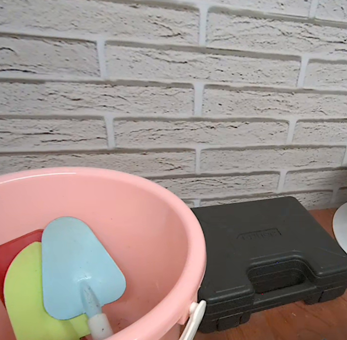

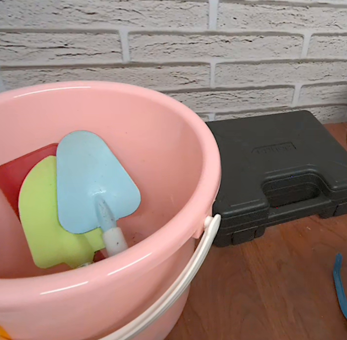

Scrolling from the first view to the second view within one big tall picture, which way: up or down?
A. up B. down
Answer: B
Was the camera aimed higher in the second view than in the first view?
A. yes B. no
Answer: B
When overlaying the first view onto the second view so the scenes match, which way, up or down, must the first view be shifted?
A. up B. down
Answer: A
